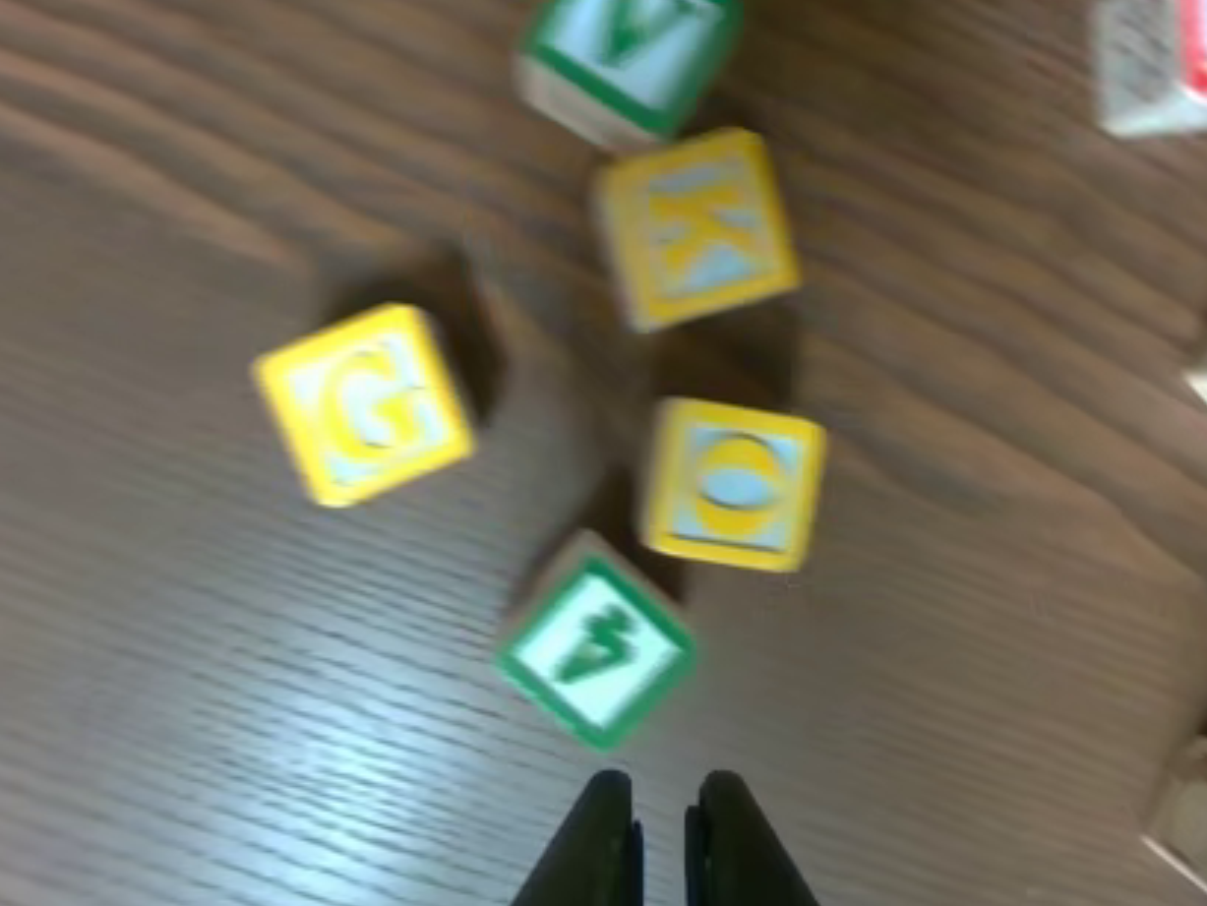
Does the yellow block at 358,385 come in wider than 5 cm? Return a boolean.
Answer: false
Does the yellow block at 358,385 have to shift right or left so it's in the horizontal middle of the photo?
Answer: right
